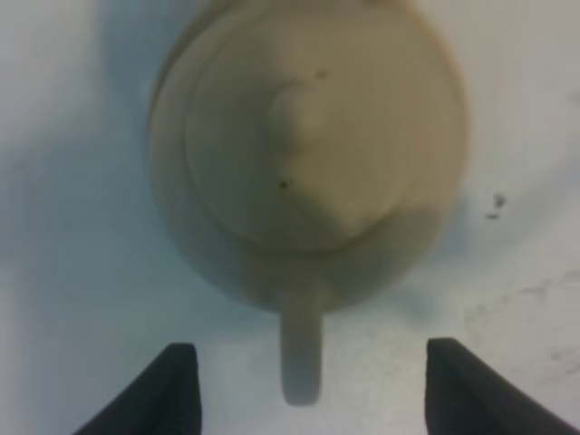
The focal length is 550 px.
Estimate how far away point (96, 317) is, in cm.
20.6
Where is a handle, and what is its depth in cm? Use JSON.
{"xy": [301, 330], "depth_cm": 20.1}
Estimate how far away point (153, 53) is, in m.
0.20
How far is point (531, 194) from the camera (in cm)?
19.7
